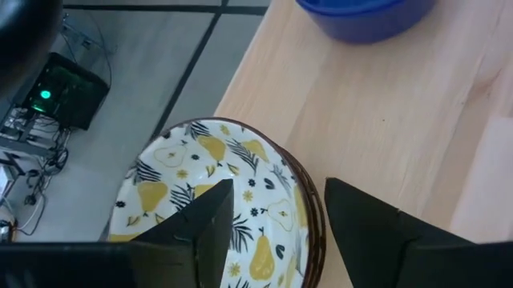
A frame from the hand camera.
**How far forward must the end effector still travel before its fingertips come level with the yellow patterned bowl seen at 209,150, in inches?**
About 2.3 in

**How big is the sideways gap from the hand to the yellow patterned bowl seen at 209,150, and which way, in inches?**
1.6 in left

